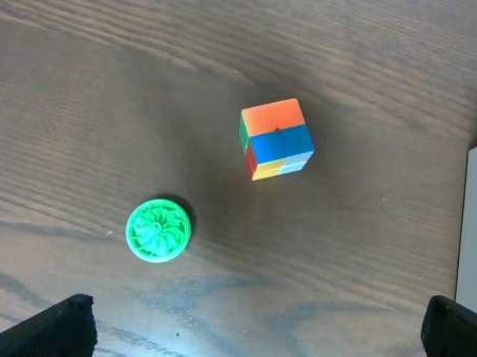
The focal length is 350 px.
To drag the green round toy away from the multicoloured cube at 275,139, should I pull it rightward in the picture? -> No.
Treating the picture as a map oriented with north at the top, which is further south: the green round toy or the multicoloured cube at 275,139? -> The green round toy.
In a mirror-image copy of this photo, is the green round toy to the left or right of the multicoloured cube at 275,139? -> Right.
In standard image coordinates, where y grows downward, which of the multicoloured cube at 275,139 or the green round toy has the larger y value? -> The green round toy.
